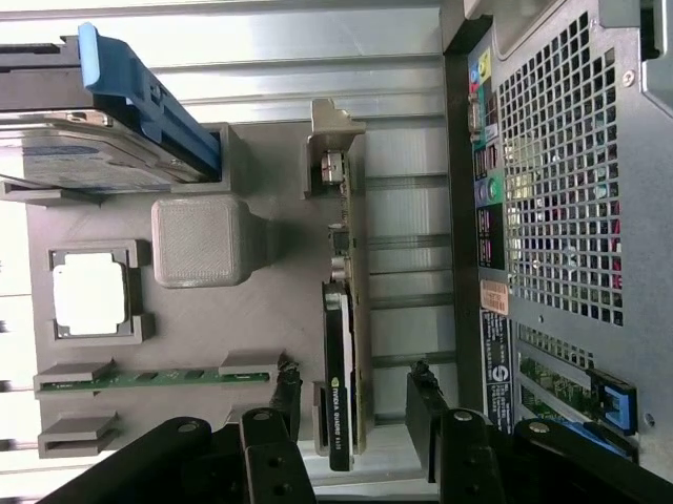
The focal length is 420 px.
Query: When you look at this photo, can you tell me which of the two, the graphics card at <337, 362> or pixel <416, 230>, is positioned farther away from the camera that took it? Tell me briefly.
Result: pixel <416, 230>
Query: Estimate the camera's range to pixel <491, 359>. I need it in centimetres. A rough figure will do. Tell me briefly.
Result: Maybe 26 cm.
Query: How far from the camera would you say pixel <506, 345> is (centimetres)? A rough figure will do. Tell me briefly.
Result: Maybe 26 cm.
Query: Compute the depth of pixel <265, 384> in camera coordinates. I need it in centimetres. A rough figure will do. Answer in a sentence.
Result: The depth is 26 cm.
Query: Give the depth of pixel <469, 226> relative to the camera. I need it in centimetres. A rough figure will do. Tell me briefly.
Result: 26 cm from the camera.
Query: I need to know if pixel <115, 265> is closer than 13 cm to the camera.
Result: Nope.
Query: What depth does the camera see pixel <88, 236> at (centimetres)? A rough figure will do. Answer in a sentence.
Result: Its depth is about 26 cm.
